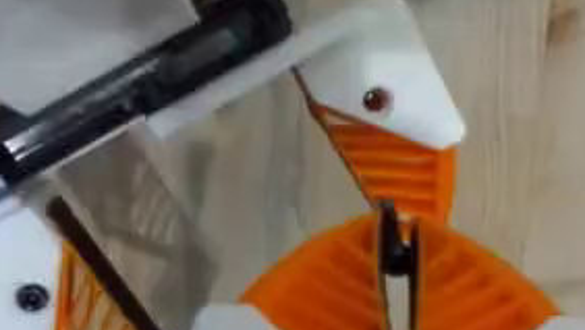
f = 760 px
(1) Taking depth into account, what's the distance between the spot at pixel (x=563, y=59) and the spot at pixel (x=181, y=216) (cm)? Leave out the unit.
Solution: 23.9
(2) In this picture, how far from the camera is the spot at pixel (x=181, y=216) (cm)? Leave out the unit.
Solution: 44.3
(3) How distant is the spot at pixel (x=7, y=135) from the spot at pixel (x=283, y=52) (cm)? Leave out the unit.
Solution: 8.2
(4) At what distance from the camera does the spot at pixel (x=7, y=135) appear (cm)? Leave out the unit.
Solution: 22.8
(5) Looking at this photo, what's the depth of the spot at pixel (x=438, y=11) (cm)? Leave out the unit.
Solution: 42.1
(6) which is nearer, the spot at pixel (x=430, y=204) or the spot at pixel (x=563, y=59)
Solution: spot at pixel (x=430, y=204)
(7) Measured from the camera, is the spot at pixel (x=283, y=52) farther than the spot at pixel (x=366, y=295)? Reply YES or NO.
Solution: YES
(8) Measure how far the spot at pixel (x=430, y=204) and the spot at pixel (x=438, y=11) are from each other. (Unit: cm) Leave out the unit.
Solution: 18.8
